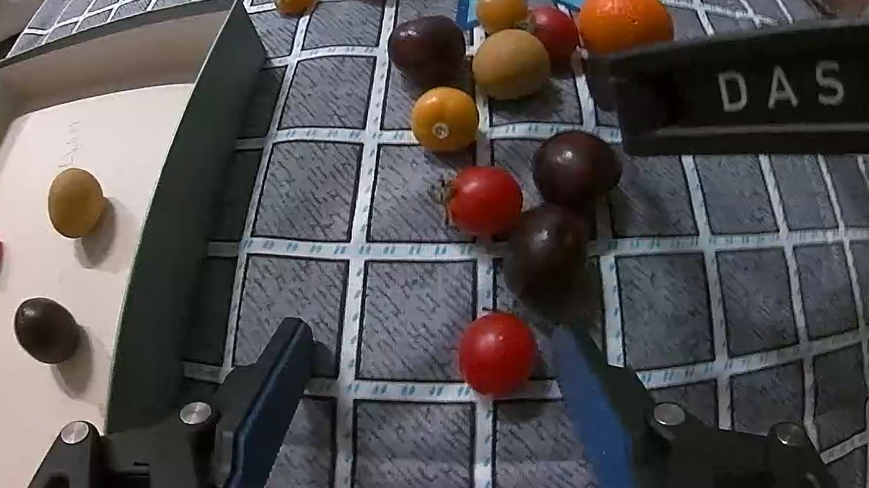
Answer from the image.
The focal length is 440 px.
1. Scrolling through this picture from its lower end, which of the brownish fruit at (511, 61) or the red tomato at (497, 352) do you come across first?
The red tomato
2. Were the orange at (626, 18) exchanged with an item placed at the very middle of the picture, in which direction, right or left, would the item be carried?
Right
3. If this photo were flipped left-to-right, on which side would the orange at (626, 18) appear, right or left?
Left
